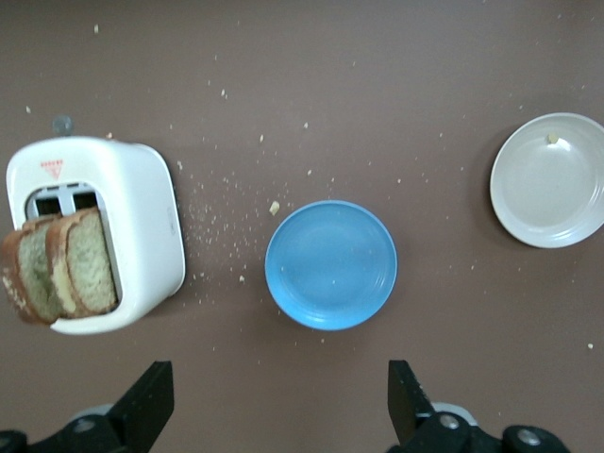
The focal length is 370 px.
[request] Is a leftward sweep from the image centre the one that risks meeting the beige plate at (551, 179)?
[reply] no
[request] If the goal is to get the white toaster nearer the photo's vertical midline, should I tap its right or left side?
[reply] left
